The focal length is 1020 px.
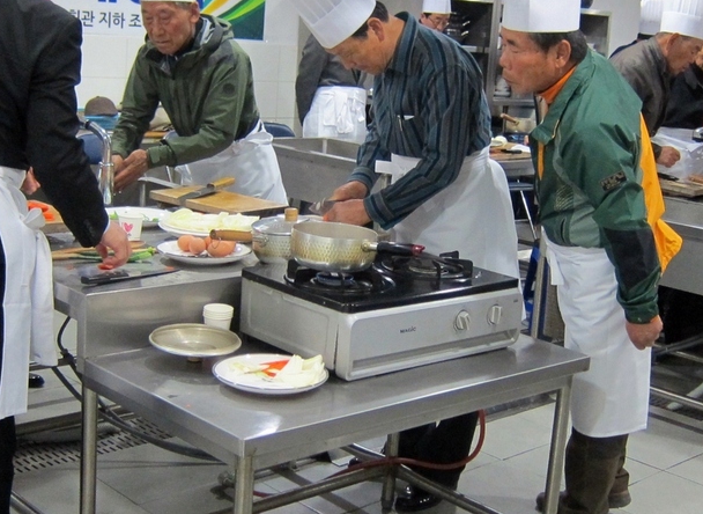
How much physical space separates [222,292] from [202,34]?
1.47m

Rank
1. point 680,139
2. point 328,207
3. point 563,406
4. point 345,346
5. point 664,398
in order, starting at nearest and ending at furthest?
1. point 345,346
2. point 563,406
3. point 328,207
4. point 664,398
5. point 680,139

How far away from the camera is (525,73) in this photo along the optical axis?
2424 millimetres

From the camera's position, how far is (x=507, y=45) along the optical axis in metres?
2.45

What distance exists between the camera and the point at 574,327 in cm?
252

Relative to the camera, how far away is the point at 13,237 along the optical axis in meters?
2.02

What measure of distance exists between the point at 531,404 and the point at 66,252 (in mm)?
2065

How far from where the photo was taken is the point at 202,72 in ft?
11.3

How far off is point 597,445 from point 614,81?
896 mm

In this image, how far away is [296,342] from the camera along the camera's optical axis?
6.75 ft

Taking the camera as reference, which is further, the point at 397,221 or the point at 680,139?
the point at 680,139

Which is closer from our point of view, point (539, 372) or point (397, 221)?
point (539, 372)

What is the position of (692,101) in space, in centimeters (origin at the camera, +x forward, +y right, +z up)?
(471, 159, 73)

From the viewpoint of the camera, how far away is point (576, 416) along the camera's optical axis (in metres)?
2.55

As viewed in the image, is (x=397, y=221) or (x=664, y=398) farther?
(x=664, y=398)

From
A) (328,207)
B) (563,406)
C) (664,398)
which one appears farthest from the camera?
(664,398)

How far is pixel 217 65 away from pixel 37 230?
1.45 m

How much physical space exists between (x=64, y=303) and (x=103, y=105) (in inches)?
137

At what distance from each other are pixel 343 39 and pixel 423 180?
418 millimetres

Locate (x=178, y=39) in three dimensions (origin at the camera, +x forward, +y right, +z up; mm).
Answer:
(3385, -578, 725)

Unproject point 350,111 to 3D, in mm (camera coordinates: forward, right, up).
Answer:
(6419, -4, 920)

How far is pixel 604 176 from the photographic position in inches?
88.1

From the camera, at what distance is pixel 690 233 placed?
3.57m
